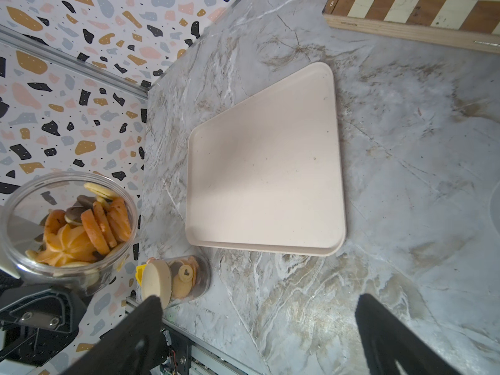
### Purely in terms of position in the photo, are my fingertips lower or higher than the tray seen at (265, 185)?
lower

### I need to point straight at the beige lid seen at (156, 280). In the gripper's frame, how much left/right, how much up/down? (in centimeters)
18 cm left, then 22 cm down

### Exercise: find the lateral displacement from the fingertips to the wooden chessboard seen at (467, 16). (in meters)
0.19 m right

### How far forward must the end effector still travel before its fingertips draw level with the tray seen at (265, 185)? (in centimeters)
27 cm

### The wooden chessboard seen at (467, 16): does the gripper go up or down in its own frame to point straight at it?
up

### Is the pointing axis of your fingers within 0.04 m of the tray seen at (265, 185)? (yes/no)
no

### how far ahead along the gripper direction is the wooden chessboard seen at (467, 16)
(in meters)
0.18 m

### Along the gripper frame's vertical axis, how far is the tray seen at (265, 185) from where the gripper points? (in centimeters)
8 cm down

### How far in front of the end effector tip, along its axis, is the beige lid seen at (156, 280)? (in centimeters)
20 cm

